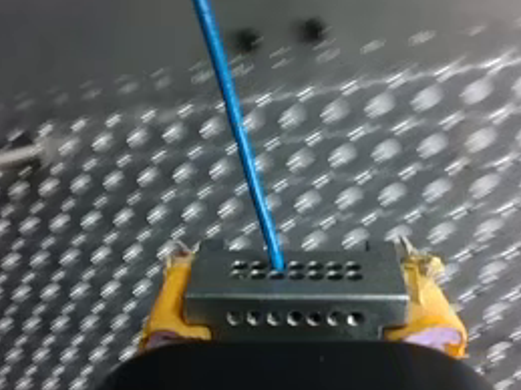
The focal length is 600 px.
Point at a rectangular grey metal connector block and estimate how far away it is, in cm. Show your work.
Position in the image: (334, 298)
Edge pixels: (186, 290), (405, 290)
Size in pixels = 405 - 186 = 219 px
Actual size ≈ 4.1 cm
Distance = focal length · actual size / size in pixels = 600 · 4.1 / 219 = 11.2 cm
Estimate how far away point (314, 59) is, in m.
0.269
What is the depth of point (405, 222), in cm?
28.8
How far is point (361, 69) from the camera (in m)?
0.268
